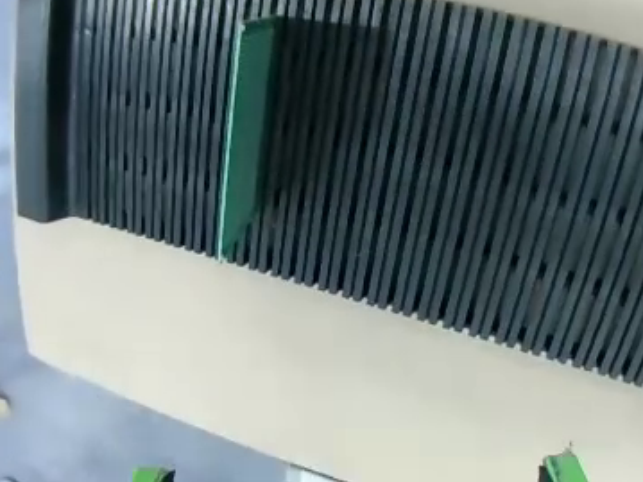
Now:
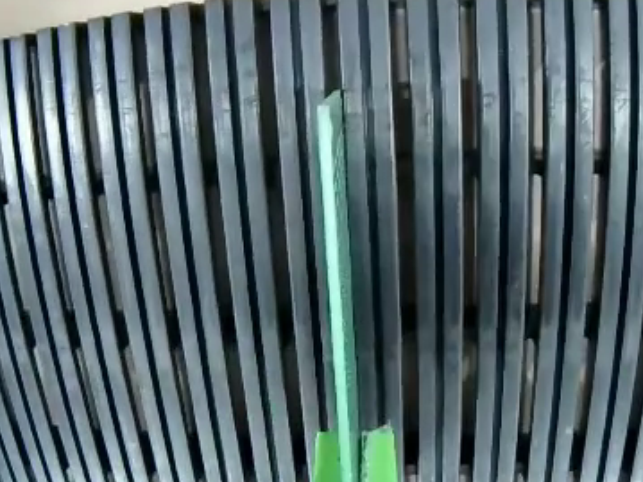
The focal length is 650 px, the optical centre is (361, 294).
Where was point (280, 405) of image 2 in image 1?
[227, 154]
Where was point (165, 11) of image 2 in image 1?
out of view
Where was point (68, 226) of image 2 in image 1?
[158, 53]
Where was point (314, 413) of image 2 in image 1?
[240, 161]
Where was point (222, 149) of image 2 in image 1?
[225, 35]
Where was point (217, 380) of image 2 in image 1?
[203, 136]
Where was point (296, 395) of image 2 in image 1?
hidden
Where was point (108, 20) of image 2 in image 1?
out of view
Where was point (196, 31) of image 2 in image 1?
out of view
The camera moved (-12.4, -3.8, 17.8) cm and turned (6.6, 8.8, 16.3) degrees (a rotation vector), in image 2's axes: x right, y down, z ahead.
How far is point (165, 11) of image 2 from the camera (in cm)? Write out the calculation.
In image 1: out of view, so can't triangulate
Depth by eye: about 14.3 cm
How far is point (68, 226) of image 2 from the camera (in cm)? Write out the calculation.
In image 1: (158, 53)
Lens distortion: too large to triangulate
Depth by eye: about 16.0 cm
